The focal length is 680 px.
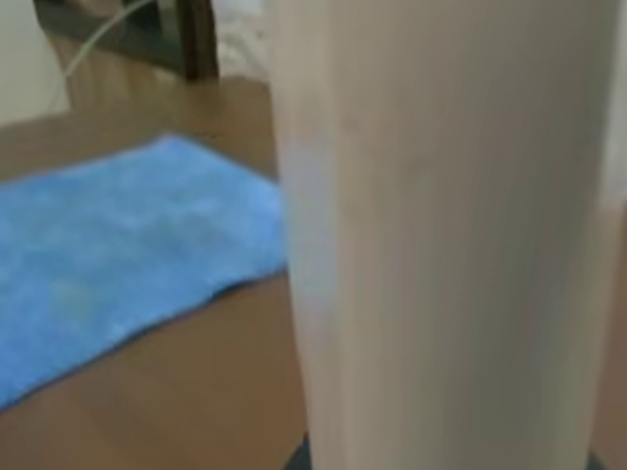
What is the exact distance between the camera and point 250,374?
39.0 centimetres

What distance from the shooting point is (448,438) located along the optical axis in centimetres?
5.7

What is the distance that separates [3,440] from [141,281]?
140 mm

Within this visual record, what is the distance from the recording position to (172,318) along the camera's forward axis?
0.445 m

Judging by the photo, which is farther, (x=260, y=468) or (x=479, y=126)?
(x=260, y=468)

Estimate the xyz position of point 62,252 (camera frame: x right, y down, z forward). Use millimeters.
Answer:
(-177, 12, 532)

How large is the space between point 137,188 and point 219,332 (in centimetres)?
24.1

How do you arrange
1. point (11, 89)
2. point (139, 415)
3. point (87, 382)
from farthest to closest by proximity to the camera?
point (11, 89) > point (87, 382) > point (139, 415)

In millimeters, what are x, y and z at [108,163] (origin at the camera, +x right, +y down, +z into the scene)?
(-190, -68, 686)

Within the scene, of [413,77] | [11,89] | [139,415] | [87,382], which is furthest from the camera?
[11,89]

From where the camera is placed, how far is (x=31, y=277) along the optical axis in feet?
1.659

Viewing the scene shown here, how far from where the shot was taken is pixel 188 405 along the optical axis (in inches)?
14.73

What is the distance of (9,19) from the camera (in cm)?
147.8

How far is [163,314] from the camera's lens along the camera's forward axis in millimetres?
446

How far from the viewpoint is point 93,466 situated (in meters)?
0.345

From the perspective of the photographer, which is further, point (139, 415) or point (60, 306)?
point (60, 306)

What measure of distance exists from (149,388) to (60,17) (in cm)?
125.9

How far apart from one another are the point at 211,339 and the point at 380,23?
0.390 meters

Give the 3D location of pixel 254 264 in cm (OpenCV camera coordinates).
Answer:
(-3.9, 2.1, 48.8)

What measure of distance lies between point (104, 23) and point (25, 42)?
9.73 inches

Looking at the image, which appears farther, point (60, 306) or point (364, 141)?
point (60, 306)

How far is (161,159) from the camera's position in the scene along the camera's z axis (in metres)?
0.680

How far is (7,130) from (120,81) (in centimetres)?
54.3
